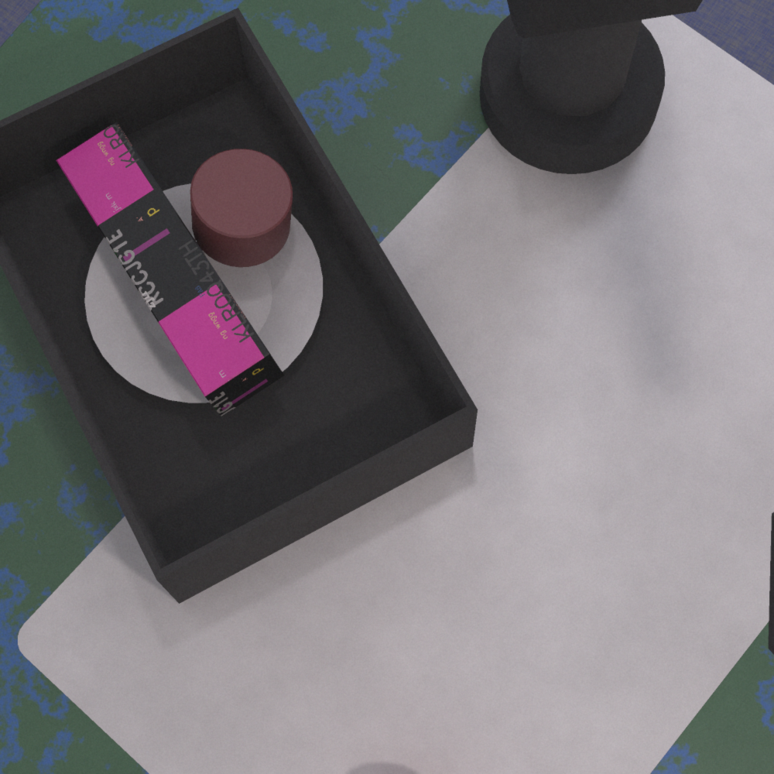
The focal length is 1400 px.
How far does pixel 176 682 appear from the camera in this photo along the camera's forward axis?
815 millimetres

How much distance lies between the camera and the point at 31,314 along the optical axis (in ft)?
2.65

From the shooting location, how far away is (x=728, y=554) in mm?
832

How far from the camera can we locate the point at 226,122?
928 millimetres

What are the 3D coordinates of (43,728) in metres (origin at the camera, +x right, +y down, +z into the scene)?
(-0.198, 0.197, 0.809)

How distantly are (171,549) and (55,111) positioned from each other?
0.912 feet

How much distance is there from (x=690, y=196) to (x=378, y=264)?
223 mm

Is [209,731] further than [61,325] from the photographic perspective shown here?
No

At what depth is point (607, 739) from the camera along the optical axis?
800mm

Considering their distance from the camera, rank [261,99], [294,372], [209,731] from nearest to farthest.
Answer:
[209,731]
[294,372]
[261,99]

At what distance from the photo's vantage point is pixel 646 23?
3.111ft

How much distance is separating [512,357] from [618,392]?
69 millimetres

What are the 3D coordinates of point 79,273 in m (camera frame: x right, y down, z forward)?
(-0.197, -0.072, 0.895)

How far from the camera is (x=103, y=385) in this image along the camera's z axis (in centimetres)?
87.1

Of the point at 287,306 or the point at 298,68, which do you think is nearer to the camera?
the point at 287,306

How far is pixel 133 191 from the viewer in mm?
851

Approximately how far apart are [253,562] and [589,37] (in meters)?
0.36
